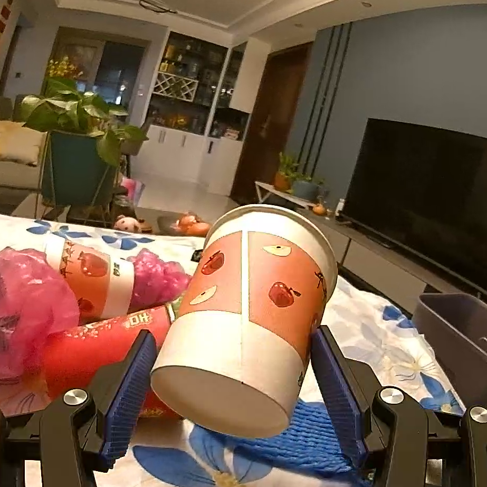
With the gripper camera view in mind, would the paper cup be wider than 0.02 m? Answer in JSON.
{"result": true}

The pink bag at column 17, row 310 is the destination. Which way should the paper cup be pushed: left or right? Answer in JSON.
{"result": "left"}

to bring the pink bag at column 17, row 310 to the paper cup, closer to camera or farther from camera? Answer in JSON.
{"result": "closer"}

